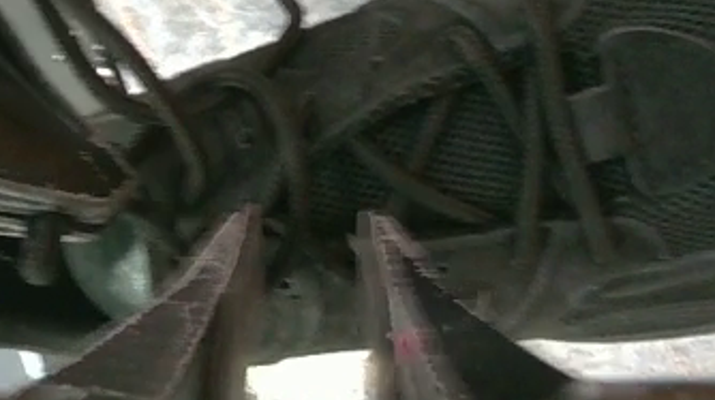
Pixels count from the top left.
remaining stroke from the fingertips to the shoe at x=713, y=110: 0.010 metres
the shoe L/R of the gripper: Right
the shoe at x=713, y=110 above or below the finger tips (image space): Above
